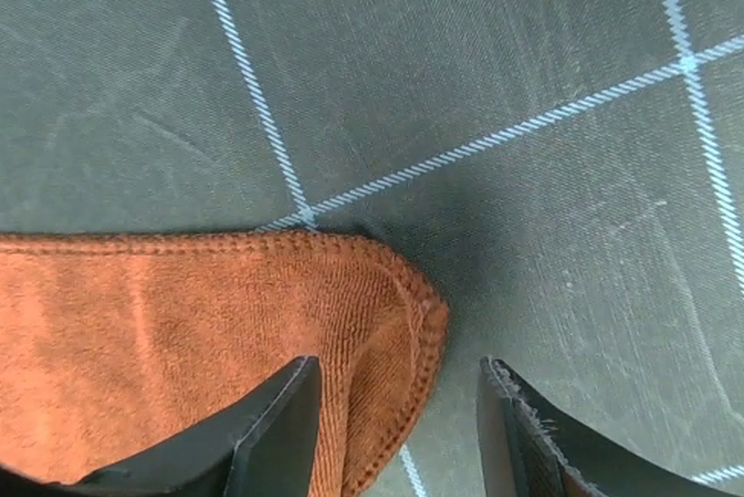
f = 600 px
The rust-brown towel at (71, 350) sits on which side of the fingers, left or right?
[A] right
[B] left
B
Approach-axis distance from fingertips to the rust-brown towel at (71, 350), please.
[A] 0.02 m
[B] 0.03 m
B
